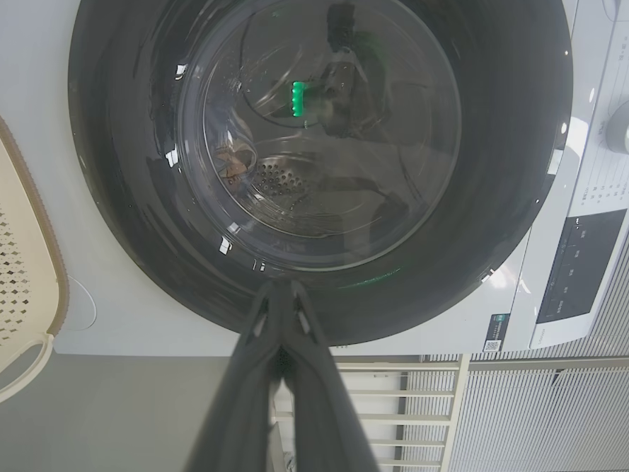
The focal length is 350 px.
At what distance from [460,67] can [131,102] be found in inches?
12.22

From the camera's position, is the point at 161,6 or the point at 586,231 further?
the point at 586,231

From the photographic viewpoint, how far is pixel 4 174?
34.2 centimetres

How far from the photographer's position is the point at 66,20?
29.8 cm

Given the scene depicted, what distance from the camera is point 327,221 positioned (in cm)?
39.9

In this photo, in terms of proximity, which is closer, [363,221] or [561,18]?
[561,18]

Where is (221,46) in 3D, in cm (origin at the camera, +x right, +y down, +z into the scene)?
(-9.1, -18.6, 32.2)

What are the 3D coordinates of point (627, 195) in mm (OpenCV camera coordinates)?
(337, -44, 379)

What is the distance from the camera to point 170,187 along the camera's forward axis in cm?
35.1

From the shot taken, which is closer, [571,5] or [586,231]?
[571,5]

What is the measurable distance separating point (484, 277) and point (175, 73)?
1.250 ft

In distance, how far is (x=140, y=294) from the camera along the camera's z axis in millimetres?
440

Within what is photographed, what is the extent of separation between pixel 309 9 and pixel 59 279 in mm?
412

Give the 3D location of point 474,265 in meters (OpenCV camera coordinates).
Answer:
(0.169, 0.031, 0.374)

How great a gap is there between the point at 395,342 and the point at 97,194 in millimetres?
401

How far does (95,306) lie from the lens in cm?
45.2

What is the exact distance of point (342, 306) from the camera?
1.347ft

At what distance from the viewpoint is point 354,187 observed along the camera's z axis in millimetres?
382

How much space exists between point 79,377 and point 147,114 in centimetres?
52.2

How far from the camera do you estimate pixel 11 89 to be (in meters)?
0.326

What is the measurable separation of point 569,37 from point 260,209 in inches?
12.99
